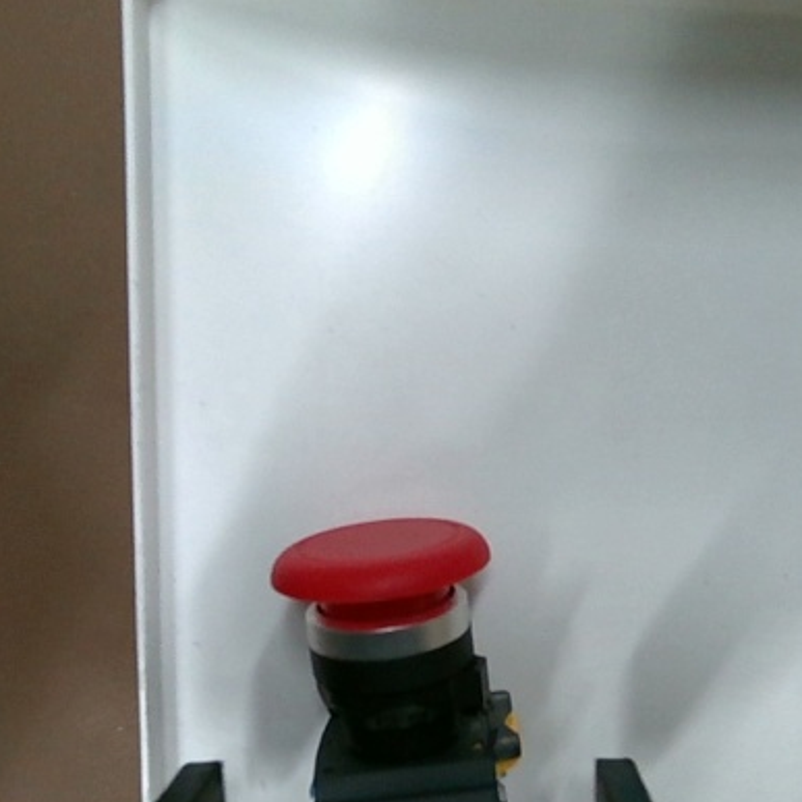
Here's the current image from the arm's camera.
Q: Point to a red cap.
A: (382, 566)
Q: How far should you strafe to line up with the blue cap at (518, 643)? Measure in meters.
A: no blue cap in view
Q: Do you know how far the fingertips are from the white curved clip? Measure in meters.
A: not visible
